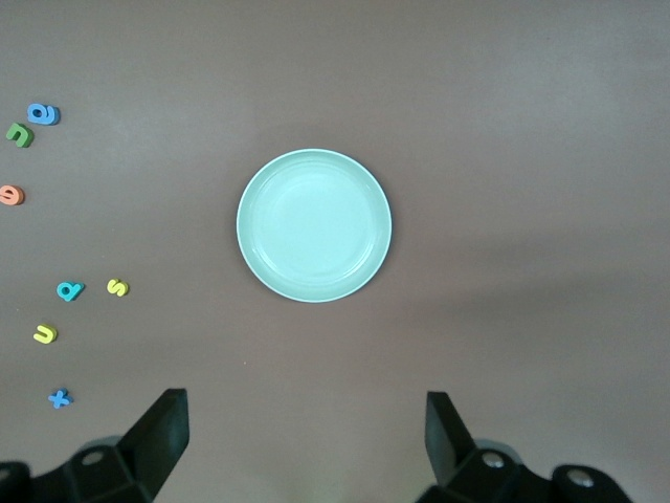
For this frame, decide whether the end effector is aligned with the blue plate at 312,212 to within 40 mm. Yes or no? No
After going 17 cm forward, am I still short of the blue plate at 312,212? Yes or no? Yes
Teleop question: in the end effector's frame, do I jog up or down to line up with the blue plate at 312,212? Up
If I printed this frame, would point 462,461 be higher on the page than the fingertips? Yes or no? No
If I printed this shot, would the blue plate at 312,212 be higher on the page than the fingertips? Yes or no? Yes
